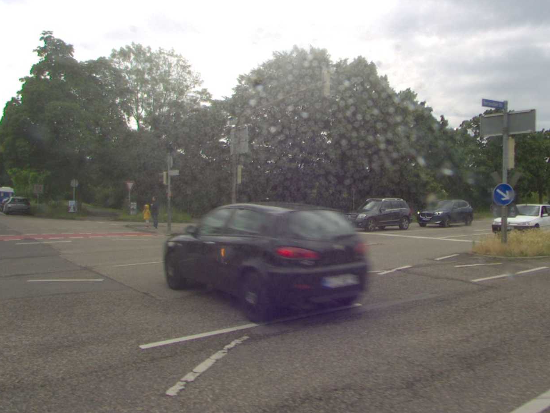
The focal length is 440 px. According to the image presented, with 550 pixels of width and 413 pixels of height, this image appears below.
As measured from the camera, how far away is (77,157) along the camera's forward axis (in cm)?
4158

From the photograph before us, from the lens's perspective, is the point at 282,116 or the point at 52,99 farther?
the point at 52,99

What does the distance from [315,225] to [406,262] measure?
20.3 ft

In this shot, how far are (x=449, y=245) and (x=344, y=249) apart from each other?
11.0 meters

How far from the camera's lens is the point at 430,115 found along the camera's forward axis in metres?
42.0

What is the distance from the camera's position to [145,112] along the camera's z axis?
46417 millimetres

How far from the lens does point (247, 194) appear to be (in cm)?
3873

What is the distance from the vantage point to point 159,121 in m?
37.8

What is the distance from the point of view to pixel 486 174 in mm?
51124

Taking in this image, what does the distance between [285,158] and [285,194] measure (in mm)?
3561

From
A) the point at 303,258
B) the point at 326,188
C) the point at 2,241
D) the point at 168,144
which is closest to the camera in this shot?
the point at 303,258

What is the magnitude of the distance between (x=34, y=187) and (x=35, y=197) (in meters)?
5.61

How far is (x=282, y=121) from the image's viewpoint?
3188 cm

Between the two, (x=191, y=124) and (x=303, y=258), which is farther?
(x=191, y=124)

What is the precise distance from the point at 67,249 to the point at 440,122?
125 ft

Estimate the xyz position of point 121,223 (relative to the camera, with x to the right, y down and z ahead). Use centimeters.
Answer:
(-935, 100, 2775)

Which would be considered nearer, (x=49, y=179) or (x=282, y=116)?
(x=282, y=116)

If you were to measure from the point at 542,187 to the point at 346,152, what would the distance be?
5136 centimetres

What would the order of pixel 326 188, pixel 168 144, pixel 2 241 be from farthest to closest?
pixel 326 188 → pixel 168 144 → pixel 2 241

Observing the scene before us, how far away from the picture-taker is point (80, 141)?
35430mm

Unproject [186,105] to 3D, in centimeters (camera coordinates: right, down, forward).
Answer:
(-806, -889, 4068)

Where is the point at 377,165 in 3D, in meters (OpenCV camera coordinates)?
(8.82, -3.41, 36.94)

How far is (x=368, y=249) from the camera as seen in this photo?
5.12m
